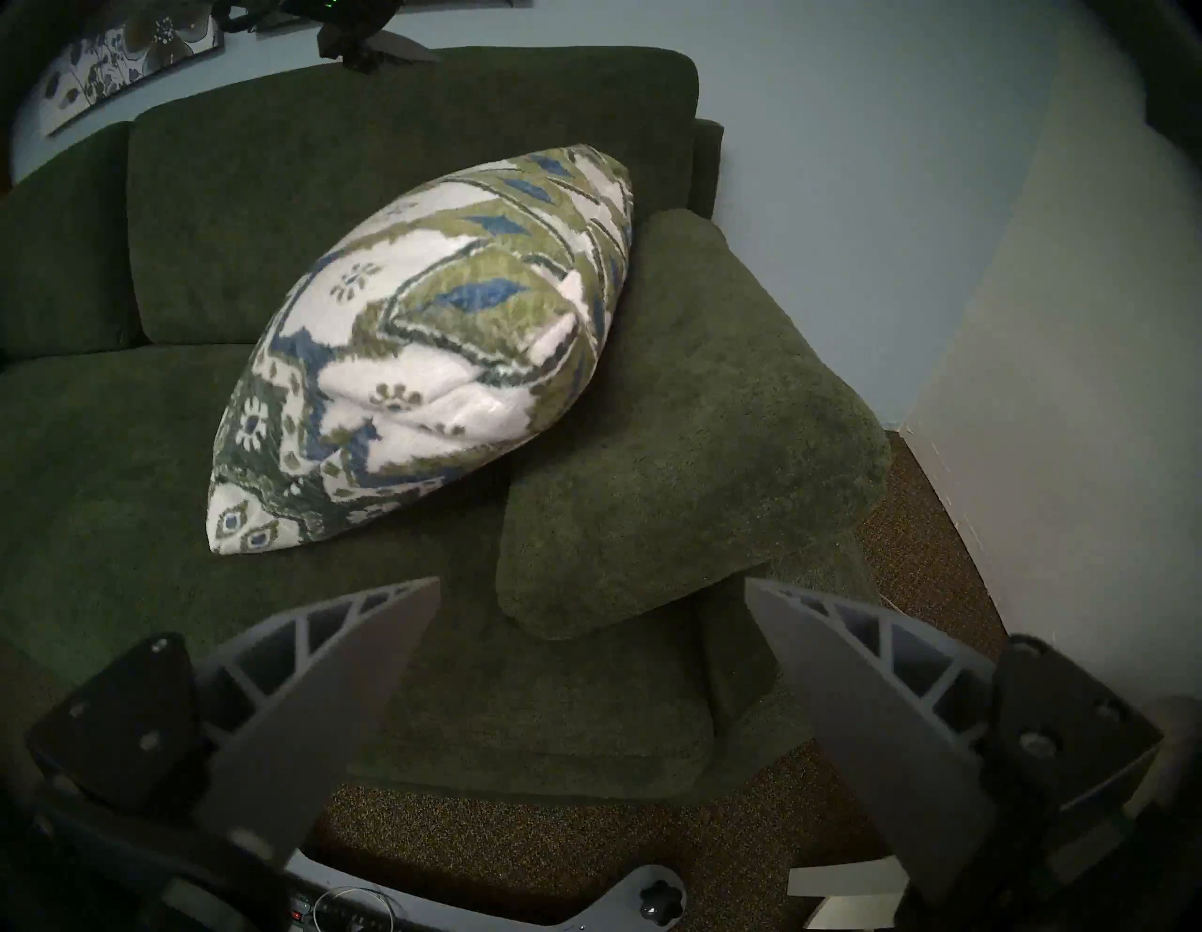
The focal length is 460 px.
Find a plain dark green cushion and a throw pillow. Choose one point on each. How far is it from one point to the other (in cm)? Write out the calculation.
Plain dark green cushion: pixel (711, 451), depth ~ 26.4 cm
Throw pillow: pixel (444, 335), depth ~ 23.9 cm
Offset across the image ~ 16.1 cm
Depth offset = 26.4 - 23.9 = 2.5 cm
Total distance = sqrt(offset across the image**2 + depth offset**2) = sqrt(16.1**2 + 2.5**2) = 16.3 cm
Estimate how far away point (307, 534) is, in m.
0.396
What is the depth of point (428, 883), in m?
0.615
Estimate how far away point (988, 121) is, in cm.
77.9
